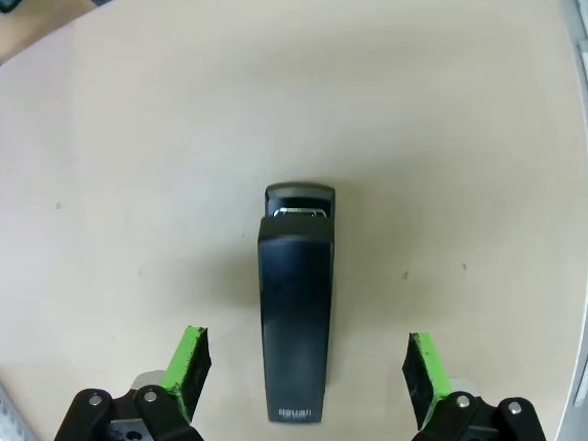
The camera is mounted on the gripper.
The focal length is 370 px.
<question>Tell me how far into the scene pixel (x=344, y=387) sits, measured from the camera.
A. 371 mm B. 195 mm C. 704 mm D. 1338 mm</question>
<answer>B</answer>
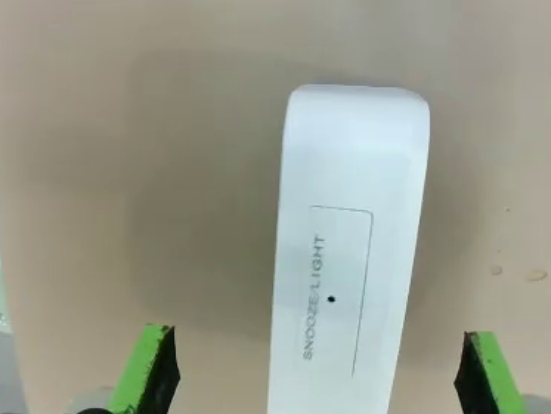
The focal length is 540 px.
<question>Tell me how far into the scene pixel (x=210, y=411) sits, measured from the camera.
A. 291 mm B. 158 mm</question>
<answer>A</answer>
